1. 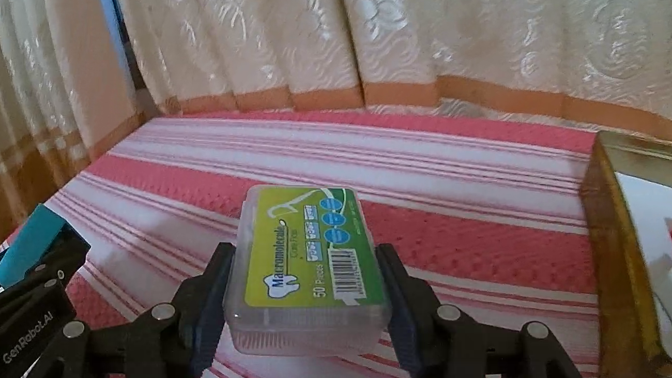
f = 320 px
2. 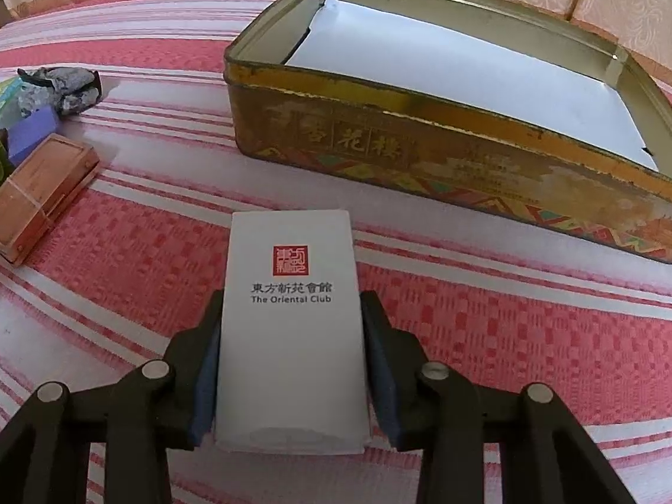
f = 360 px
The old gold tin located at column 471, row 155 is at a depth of 13.5 cm.
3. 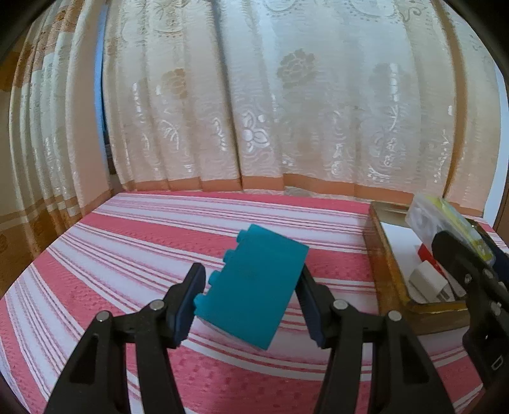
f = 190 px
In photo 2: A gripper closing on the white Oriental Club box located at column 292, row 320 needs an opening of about 4.0 cm.
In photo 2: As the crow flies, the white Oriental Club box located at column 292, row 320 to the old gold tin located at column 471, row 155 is 9.7 cm.
